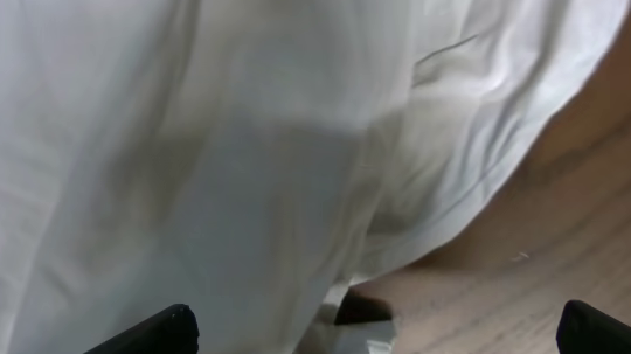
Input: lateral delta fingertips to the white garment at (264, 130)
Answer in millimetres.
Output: 47 millimetres to the left
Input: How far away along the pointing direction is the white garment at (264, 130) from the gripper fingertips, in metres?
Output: about 0.093 metres
